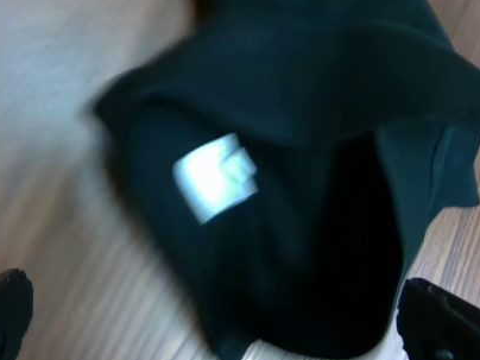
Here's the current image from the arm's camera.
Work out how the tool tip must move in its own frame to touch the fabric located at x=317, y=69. 4.3 cm to the right, then 3.3 cm up, then 9.3 cm forward
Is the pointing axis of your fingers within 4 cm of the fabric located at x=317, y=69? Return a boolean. false
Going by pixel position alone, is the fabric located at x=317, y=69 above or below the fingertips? above
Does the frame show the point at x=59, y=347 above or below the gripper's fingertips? below
